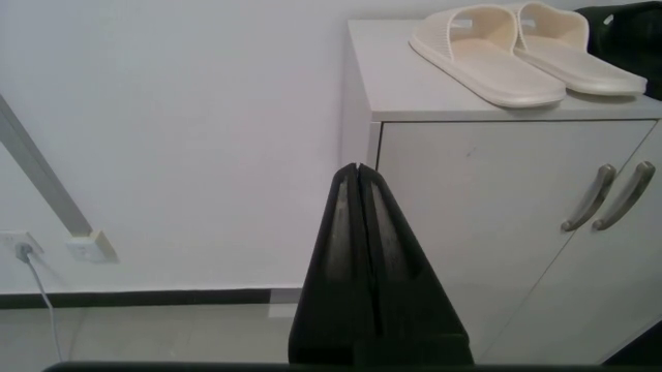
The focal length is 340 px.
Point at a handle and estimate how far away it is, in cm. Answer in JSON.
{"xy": [644, 172], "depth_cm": 29.7}
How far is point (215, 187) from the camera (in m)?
0.614
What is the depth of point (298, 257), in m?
0.760
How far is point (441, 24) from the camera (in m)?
0.300
